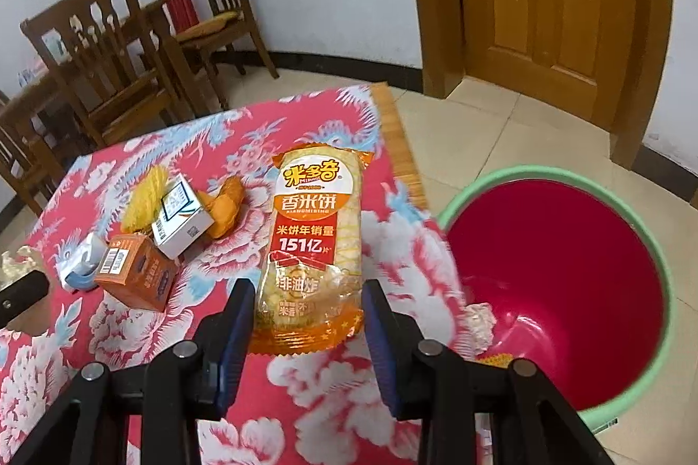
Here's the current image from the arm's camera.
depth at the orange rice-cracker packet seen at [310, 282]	12 centimeters
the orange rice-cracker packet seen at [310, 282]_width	4 centimeters
